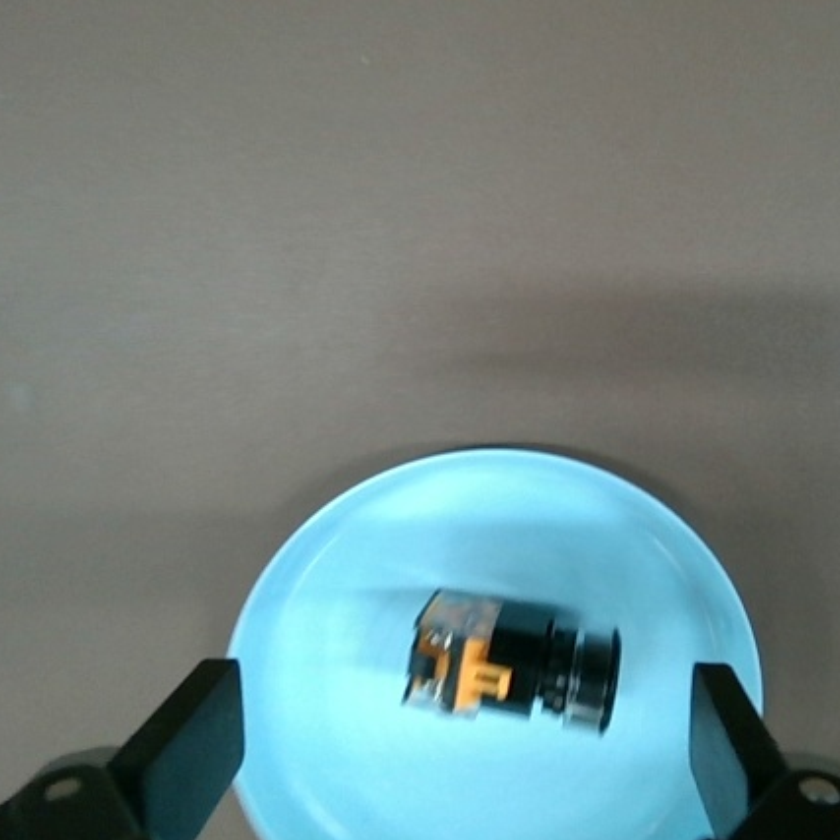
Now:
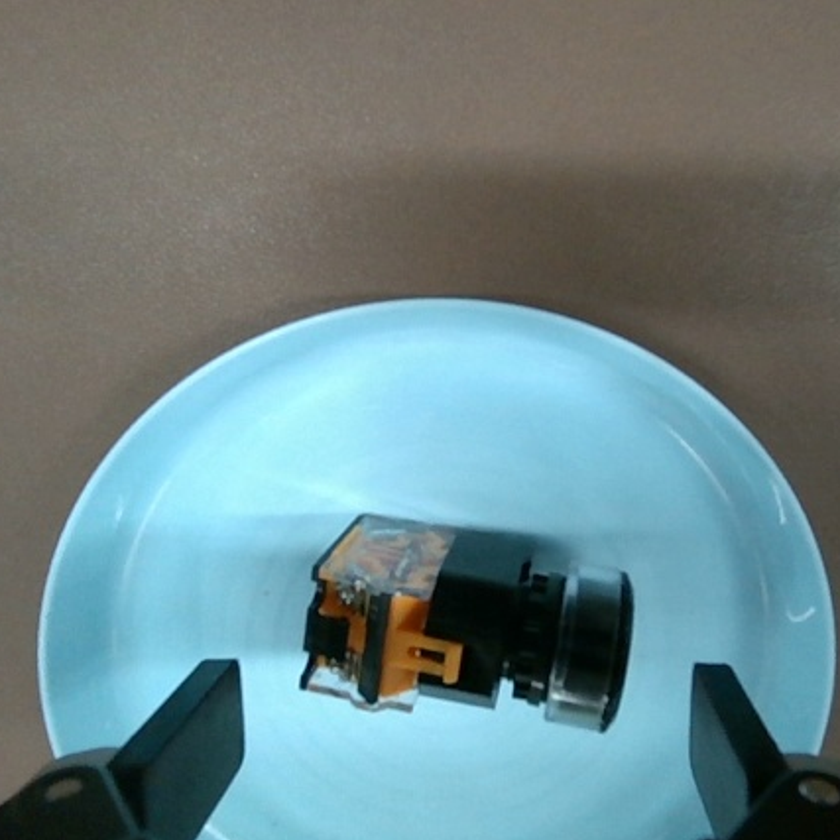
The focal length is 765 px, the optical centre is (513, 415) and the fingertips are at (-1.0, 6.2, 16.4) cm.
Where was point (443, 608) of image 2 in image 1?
[498, 649]
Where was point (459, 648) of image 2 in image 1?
[508, 674]
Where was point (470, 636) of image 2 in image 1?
[515, 666]
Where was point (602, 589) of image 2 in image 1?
[600, 639]
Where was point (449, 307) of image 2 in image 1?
[502, 455]
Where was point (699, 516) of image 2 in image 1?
[667, 592]
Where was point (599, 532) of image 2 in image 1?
[598, 601]
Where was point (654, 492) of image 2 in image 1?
[637, 575]
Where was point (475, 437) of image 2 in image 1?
[516, 537]
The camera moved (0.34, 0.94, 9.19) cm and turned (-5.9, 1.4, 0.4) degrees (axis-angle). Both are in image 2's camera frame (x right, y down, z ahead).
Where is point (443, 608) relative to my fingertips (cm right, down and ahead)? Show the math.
Same point in image 1: (498, 649)
Lens distortion: small
Without the rotation = (498, 649) rotated by (5.9, -1.4, -0.4) degrees = (481, 565)
Parallax in y = 565 - 608 = -43 px
Pixels from centre = 565 - 415 = 150 px
Depth = (focal length * move down - pixels from centre * move ahead) / parallax = (765 * 0.94 - 150 * 9.19) / (-43) = (719.1 - 1378.5) / (-43) = -659.4 / (-43) = 15.3 cm
Right of the camera = (x - centre x) * depth / focal length = (443 - 513) * 15.3 / 765 = -1.4 cm
Down from the camera = (y - centre y) * depth / focal length = (608 - 415) * 15.3 / 765 = 3.9 cm
Offset = (right, down, depth) - fingertips = (-1.4, 3.9, 15.3) - (-1.0, 6.2, 16.4) = (-0.4, -2.3, -1.1) cm
Would the fingertips close on that exact spot? no
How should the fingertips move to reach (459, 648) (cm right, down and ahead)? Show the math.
Same point in image 1: (508, 674)
Lens distortion: small
Without the rotation = (508, 674) rotated by (5.9, -1.4, -0.4) degrees = (491, 589)
Parallax in y = 589 - 648 = -59 px
Pixels from centre = 589 - 415 = 174 px
Depth = (focal length * move down - pixels from centre * move ahead) / parallax = (765 * 0.94 - 174 * 9.19) / (-59) = (719.1 - 1599.06) / (-59) = -879.96 / (-59) = 14.9 cm
Right of the camera = (x - centre x) * depth / focal length = (459 - 513) * 14.9 / 765 = -1.1 cm
Down from the camera = (y - centre y) * depth / focal length = (648 - 415) * 14.9 / 765 = 4.5 cm
Offset = (right, down, depth) - fingertips = (-1.1, 4.5, 14.9) - (-1.0, 6.2, 16.4) = (-0.1, -1.7, -1.5) cm
Would the fingertips close on that exact spot? no
